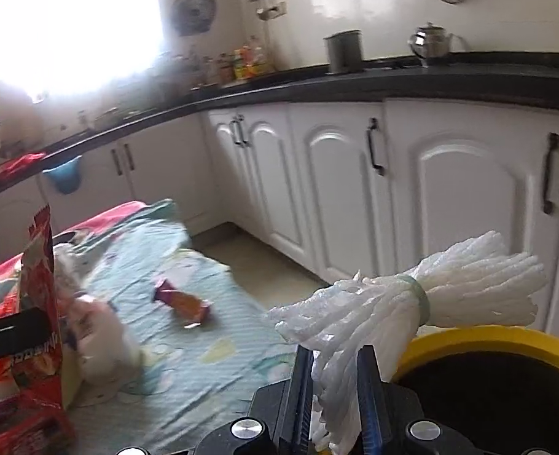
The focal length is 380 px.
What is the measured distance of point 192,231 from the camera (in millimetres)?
1887

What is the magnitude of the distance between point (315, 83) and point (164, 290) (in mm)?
663

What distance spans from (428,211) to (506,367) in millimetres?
453

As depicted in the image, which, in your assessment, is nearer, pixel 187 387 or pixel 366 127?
pixel 187 387

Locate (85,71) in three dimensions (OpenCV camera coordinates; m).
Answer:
(-1.170, -0.935, 1.887)

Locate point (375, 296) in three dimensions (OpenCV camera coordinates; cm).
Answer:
(3.7, 2.6, 14.0)

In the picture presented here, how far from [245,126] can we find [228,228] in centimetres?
70.6

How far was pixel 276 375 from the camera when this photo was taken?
284 mm

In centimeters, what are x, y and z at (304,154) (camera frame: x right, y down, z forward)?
(7.0, -21.0, 107.3)

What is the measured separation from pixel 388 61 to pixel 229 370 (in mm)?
1241

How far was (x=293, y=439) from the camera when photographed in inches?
2.91

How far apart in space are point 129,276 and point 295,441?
0.478 m

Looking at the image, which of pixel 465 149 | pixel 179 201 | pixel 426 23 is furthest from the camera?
pixel 179 201

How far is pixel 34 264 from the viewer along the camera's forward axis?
0.555 ft

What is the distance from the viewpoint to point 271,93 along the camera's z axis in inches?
41.55

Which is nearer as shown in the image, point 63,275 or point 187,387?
point 187,387

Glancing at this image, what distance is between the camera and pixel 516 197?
1.712 ft

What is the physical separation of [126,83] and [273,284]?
1.504 metres

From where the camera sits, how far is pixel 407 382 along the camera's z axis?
33.0 cm

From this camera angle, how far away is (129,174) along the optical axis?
1657 millimetres

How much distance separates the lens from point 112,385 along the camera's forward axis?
0.304 metres

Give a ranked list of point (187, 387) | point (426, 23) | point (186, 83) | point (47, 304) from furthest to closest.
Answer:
point (186, 83) > point (426, 23) > point (187, 387) > point (47, 304)
